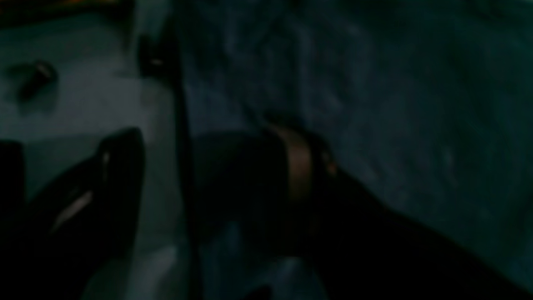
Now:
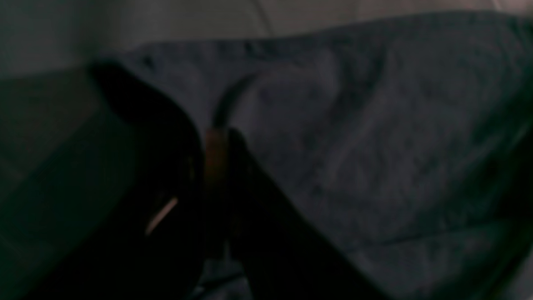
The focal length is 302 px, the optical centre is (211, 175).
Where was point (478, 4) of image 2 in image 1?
out of view
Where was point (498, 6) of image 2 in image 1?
out of view
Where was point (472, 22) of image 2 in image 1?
out of view
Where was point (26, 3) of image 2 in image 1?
out of view
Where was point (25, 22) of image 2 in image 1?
out of view
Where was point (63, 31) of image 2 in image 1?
out of view
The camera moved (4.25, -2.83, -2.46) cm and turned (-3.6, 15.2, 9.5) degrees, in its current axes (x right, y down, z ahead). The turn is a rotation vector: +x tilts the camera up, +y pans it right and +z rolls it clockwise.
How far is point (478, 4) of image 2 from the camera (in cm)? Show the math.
Same point in image 1: out of view, so can't triangulate
Depth ~ 21.4 cm
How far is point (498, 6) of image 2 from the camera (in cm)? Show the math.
Same point in image 1: out of view, so can't triangulate
Depth ~ 21.9 cm
